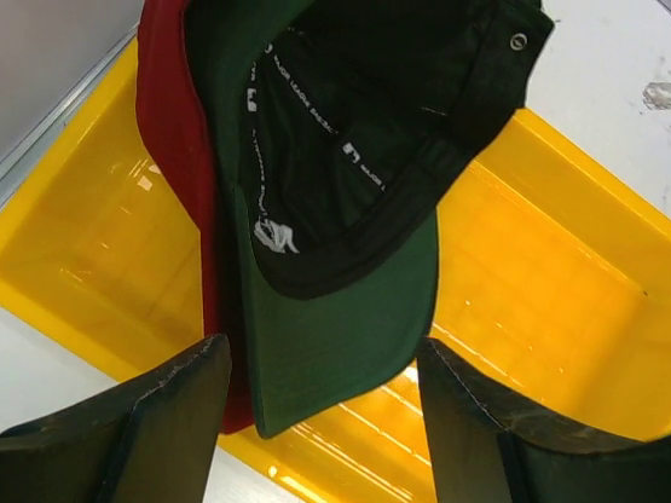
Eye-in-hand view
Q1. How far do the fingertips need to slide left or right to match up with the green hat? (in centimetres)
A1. Right by 1.1 cm

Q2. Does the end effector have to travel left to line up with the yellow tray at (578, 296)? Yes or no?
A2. No

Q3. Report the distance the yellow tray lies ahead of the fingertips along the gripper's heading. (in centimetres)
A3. 12.7 cm

